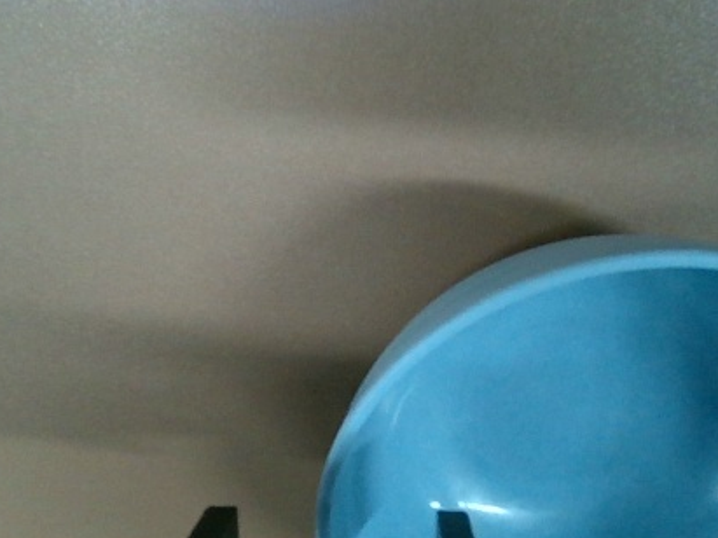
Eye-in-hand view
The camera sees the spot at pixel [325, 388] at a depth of 19.7 cm.
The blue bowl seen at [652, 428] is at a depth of 19.1 cm.
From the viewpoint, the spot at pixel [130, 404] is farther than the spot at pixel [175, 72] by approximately 3.6 cm.
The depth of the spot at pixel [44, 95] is 16.7 cm.
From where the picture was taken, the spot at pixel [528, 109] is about 16.6 cm away.
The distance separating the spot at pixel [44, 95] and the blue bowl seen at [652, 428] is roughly 18.5 cm.
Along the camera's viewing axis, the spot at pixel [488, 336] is 18.4 cm out.
